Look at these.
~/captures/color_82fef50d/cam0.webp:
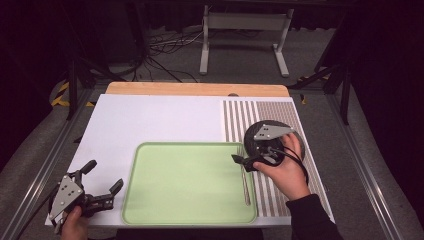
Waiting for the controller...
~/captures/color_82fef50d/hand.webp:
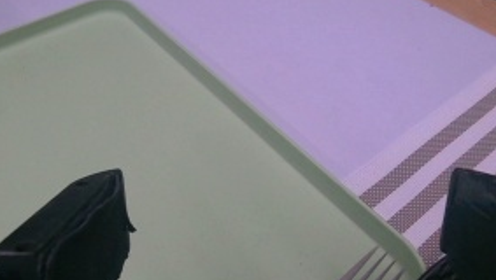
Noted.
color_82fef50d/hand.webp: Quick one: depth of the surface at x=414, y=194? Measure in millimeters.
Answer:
237 millimetres
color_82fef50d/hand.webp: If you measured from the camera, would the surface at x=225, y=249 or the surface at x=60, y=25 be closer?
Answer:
the surface at x=225, y=249
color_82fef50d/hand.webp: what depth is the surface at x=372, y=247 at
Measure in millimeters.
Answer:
213 millimetres
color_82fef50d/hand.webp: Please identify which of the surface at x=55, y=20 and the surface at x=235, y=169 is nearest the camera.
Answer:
the surface at x=235, y=169
